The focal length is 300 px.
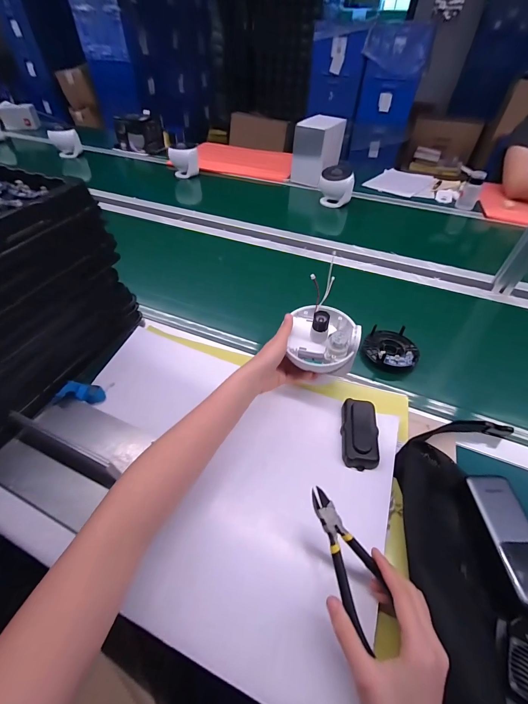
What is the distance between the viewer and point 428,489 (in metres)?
0.40

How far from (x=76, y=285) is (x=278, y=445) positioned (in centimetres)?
40.4

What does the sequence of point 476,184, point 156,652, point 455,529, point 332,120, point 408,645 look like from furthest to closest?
point 332,120 > point 476,184 > point 156,652 > point 455,529 > point 408,645

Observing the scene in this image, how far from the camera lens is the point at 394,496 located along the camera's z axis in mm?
404

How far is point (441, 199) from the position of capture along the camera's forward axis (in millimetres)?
1141

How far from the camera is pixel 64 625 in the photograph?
0.22 metres

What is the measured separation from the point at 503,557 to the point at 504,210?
4.069ft

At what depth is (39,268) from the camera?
1.358 ft

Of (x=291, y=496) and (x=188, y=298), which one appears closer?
(x=291, y=496)

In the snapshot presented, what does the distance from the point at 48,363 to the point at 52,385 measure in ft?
0.13

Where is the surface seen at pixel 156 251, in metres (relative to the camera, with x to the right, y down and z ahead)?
(-0.268, -0.252, 0.751)

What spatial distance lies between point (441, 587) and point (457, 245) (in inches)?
64.53

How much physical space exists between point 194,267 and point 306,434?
1.866 ft

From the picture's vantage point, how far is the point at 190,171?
1.24 m

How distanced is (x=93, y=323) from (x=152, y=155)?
133.3cm

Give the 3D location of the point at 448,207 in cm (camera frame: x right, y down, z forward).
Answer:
(68.4, -53.7, 111.7)

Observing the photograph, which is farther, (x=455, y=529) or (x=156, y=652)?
(x=156, y=652)

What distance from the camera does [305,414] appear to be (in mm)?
499

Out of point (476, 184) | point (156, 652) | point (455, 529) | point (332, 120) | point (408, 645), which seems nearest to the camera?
point (408, 645)

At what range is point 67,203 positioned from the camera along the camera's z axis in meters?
0.41

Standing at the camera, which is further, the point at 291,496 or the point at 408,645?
the point at 291,496

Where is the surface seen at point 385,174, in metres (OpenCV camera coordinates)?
(0.529, -0.771, 1.308)

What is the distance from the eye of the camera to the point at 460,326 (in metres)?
0.87
